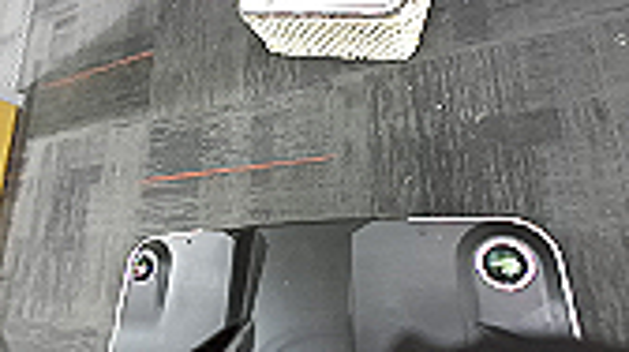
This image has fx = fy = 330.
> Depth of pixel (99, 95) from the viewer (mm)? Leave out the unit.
1173
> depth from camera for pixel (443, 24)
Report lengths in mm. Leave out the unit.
726
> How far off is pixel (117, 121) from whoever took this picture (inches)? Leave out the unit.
43.4
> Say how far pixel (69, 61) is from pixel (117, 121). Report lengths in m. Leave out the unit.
0.459
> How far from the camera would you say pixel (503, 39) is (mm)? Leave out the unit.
669
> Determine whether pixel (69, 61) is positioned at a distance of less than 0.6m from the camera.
no
